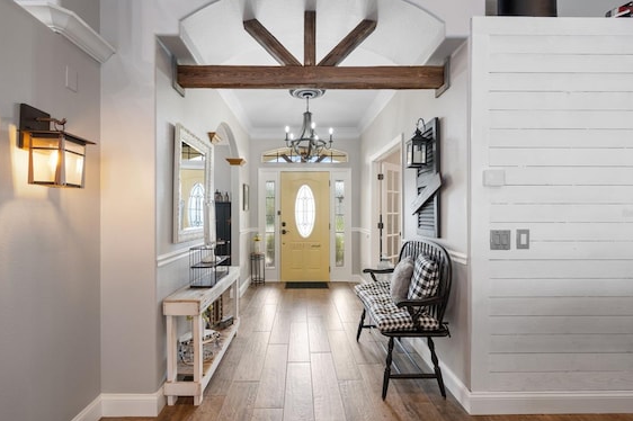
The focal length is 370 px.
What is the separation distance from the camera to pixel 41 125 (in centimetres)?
171

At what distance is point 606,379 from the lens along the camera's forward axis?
8.12 feet

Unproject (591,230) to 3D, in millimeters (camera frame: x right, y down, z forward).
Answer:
(1763, 128, 2478)

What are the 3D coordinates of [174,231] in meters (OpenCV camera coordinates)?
(-1.03, 0.15, 2.67)

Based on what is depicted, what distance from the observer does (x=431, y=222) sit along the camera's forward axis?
10.1 feet

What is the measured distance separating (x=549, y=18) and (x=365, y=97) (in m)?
2.79

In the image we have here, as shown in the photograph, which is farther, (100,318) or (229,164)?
(229,164)

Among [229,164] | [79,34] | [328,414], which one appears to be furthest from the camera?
[229,164]

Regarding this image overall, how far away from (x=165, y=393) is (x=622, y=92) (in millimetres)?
3542

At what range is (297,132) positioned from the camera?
22.2ft

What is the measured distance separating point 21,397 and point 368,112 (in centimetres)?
509

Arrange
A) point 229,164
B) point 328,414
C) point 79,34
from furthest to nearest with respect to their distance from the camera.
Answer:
point 229,164 → point 328,414 → point 79,34

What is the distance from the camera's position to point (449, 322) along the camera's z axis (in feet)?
9.07

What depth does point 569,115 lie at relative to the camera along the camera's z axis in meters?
2.46

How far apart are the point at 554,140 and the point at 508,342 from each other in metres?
1.33

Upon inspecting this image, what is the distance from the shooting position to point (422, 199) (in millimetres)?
3167

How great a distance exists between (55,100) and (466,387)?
9.64 feet

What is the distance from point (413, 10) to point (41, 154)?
2340 millimetres

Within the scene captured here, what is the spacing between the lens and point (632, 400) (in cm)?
247

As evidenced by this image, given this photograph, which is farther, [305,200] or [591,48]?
[305,200]

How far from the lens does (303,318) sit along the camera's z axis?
14.6 ft

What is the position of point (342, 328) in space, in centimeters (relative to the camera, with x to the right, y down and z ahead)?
(28, 128, 408)
